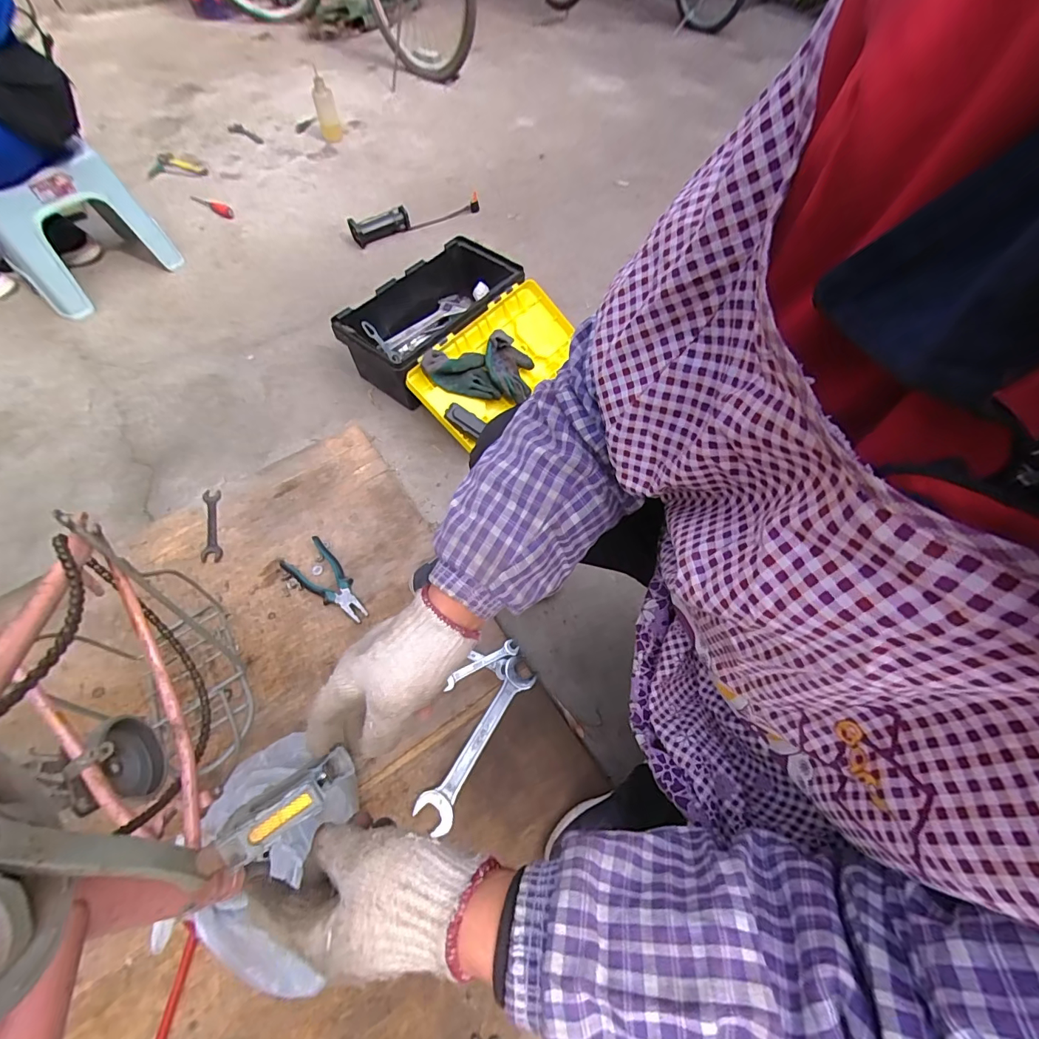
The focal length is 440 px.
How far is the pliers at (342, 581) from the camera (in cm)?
82.8
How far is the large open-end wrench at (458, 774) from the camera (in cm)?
71.6
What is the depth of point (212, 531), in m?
0.884
